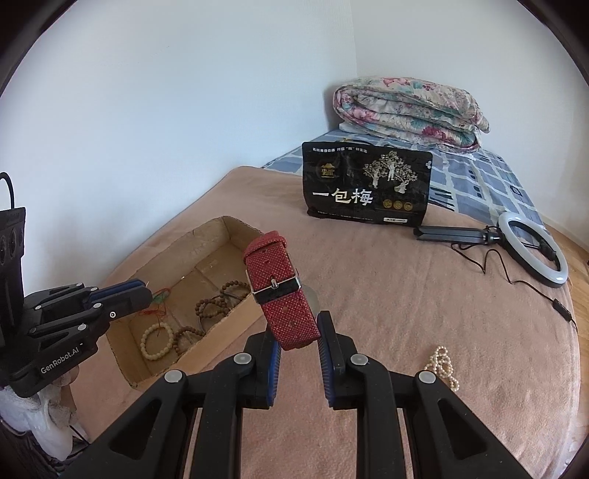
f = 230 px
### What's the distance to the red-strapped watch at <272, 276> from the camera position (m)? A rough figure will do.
0.09 meters

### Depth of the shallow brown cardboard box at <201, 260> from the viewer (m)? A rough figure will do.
0.37 meters

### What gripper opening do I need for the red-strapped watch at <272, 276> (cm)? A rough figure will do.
2 centimeters

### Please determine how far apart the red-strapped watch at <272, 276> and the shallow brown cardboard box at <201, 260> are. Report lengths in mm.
319 millimeters

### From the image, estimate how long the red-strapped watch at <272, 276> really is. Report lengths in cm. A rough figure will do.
5 centimeters

